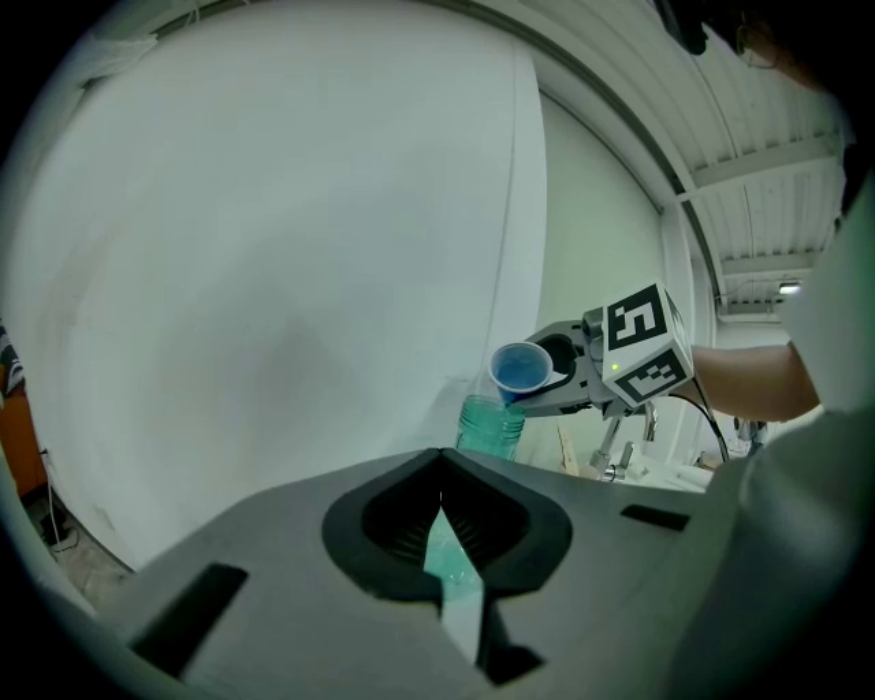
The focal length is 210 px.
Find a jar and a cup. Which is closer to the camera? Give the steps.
Jar: at (490, 427), depth ~ 17.6 cm
Cup: at (521, 368), depth ~ 26.3 cm
Compare the depths: 17.6 < 26.3
Answer: jar
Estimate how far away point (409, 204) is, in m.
0.270
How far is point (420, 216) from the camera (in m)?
0.276
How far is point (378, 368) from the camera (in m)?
0.270
